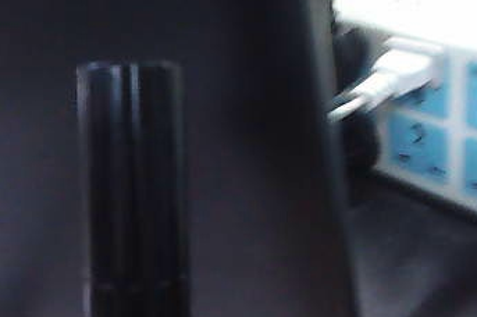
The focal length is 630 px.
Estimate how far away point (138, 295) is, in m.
0.083
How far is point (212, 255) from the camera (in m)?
0.162
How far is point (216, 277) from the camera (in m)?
0.167
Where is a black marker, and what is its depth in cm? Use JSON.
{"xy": [132, 263], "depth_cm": 8.3}
